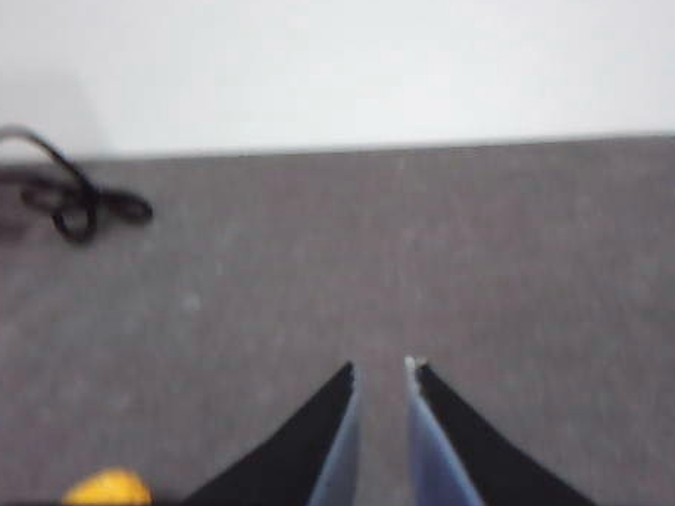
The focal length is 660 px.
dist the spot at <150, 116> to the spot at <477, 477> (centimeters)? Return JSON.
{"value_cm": 74.5}
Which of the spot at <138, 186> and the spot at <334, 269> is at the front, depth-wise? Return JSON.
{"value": "spot at <334, 269>"}
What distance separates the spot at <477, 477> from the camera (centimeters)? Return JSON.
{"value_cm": 8.5}
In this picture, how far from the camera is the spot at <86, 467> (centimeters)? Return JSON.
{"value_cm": 33.1}
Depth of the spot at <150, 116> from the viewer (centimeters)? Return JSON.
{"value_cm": 77.0}
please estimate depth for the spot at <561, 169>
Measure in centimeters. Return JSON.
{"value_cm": 67.4}
